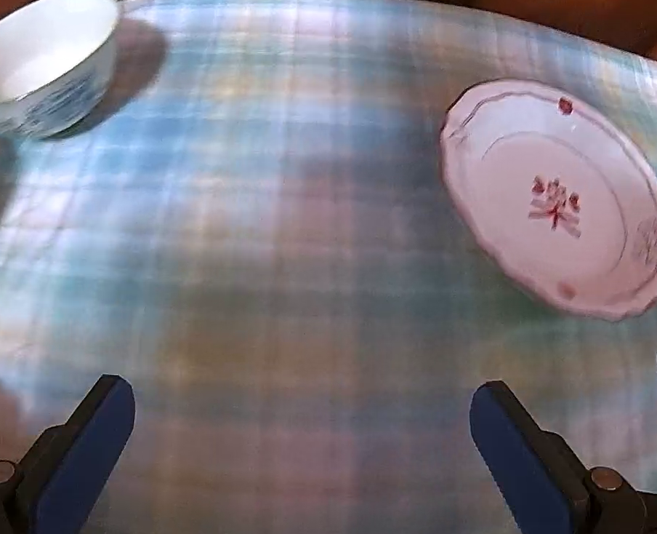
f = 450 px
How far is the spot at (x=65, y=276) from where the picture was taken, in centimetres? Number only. 21.2
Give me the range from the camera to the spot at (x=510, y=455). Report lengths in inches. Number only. 3.4
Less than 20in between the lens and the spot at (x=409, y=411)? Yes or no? Yes.
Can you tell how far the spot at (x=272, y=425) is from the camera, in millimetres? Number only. 193
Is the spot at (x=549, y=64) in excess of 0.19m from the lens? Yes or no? Yes.
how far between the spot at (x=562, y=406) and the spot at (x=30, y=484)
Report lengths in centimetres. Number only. 23.2
